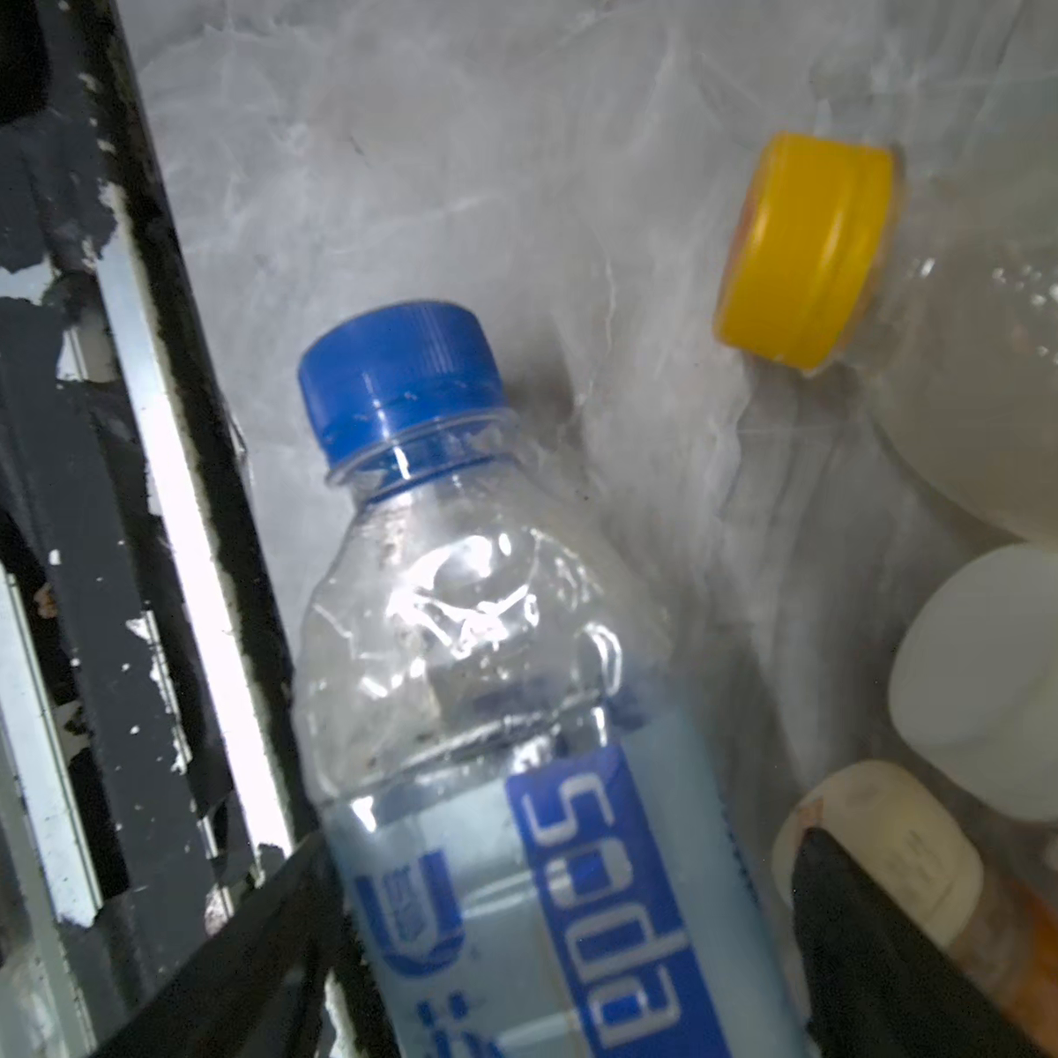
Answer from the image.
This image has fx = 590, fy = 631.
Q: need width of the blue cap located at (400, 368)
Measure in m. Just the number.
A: 0.018
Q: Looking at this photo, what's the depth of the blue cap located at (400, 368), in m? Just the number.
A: 0.086
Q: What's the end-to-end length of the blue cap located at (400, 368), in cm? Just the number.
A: 2.8
